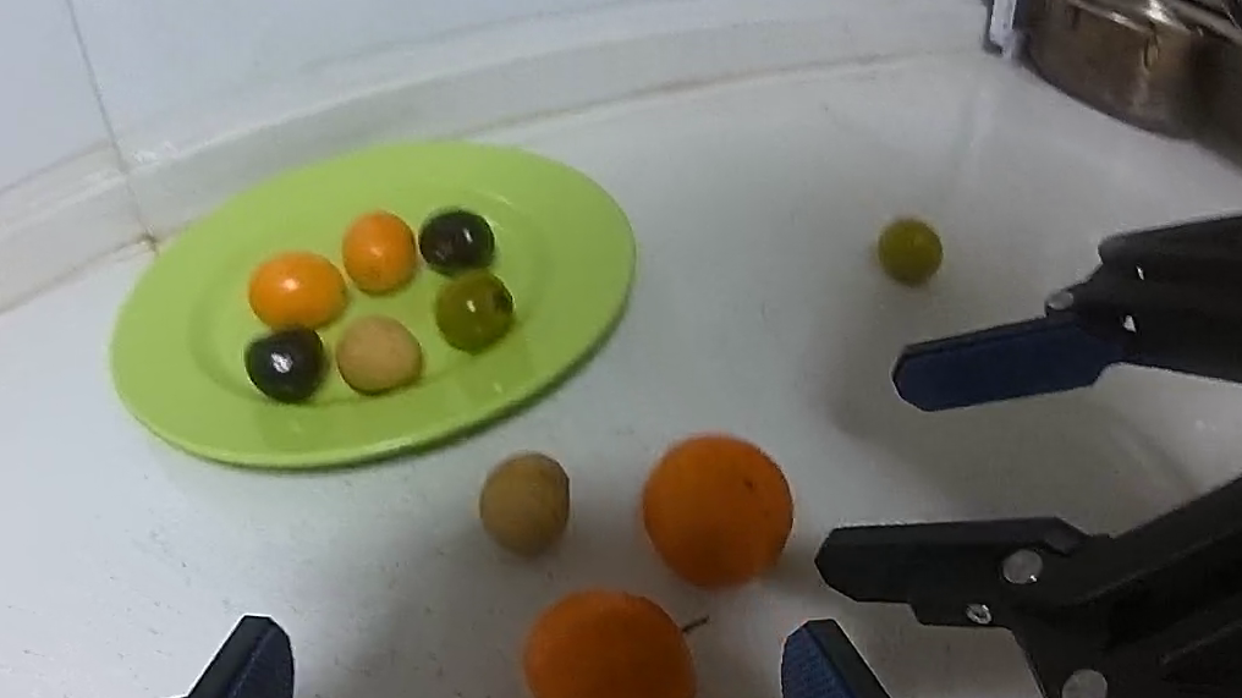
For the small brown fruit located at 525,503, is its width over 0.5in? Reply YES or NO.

YES

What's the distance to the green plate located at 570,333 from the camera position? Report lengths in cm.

Around 25.7cm

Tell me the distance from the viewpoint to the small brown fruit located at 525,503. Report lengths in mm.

Around 201mm

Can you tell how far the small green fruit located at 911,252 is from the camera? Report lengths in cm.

Around 28.2cm

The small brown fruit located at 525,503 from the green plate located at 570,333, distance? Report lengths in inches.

Around 3.1in

